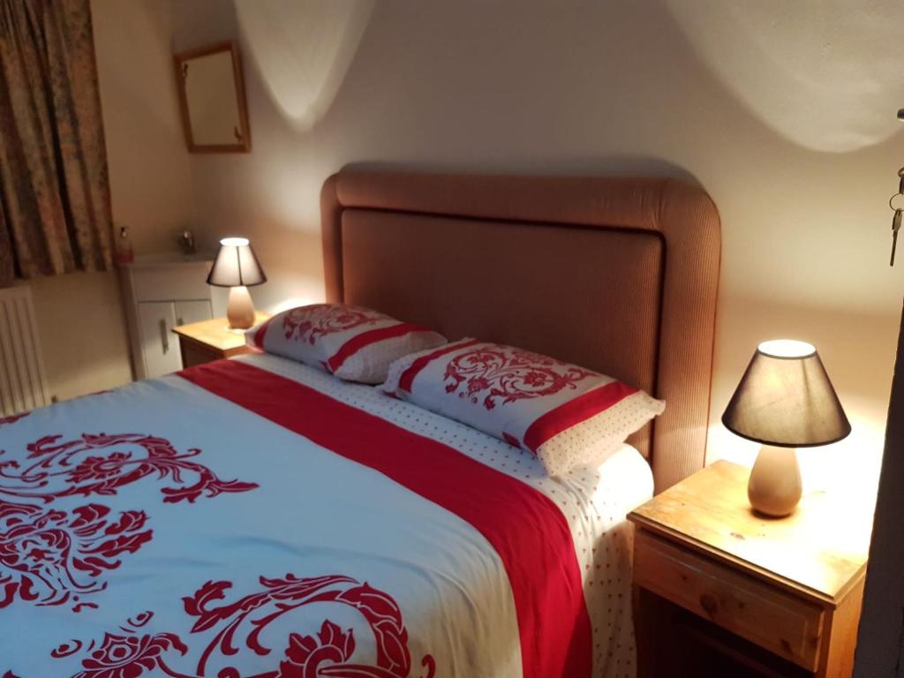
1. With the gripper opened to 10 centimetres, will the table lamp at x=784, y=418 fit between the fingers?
no
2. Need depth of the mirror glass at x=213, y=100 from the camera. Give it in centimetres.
349 centimetres
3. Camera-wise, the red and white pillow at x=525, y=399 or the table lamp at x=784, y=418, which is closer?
the table lamp
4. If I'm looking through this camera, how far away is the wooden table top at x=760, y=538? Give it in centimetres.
183 centimetres
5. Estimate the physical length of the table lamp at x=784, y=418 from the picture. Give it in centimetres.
32 centimetres
